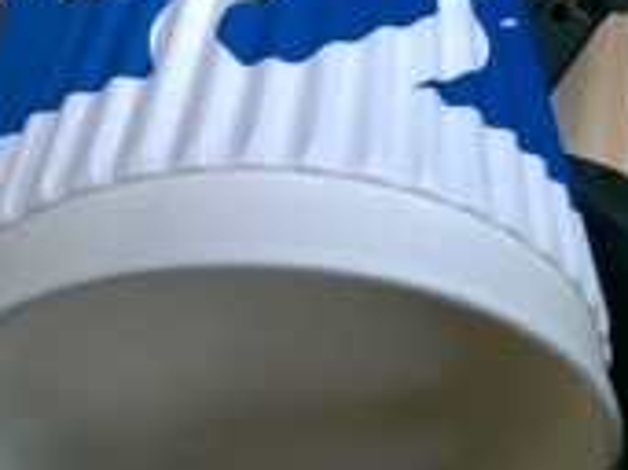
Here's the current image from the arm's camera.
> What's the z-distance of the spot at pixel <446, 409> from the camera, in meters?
About 0.070 m
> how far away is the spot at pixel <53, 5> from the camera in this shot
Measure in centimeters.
About 6.4 cm
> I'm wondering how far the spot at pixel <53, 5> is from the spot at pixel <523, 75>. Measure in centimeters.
About 4.0 cm
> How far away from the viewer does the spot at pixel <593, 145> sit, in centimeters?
About 22.1 cm
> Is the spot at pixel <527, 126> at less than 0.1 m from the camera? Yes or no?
Yes
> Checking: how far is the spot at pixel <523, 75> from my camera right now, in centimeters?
About 7.0 cm
